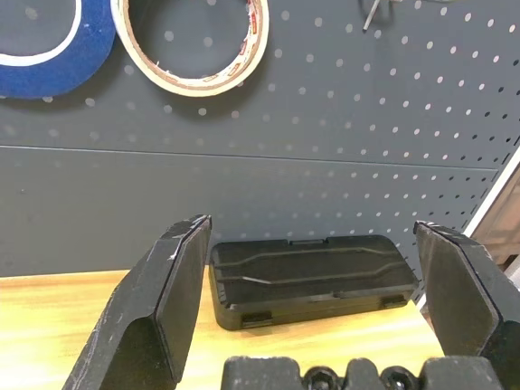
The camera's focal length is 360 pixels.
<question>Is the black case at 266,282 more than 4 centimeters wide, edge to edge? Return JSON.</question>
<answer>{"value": true}</answer>
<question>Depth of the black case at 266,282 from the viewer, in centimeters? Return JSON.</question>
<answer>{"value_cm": 32.9}</answer>
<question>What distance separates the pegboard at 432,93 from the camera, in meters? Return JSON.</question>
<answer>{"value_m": 0.321}</answer>
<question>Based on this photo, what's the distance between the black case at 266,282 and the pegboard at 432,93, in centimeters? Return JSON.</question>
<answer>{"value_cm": 22.9}</answer>
